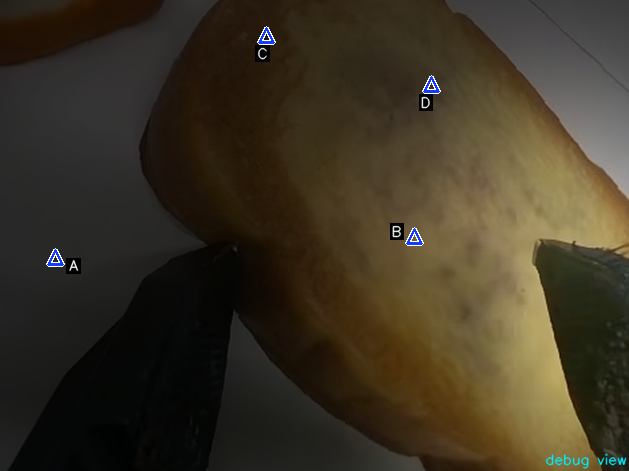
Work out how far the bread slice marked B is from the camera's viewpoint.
10.5 centimetres
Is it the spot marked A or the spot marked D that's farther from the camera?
The spot marked D
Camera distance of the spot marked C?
10.0 centimetres
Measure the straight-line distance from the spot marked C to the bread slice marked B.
4.8 centimetres
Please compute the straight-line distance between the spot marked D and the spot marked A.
8.6 centimetres
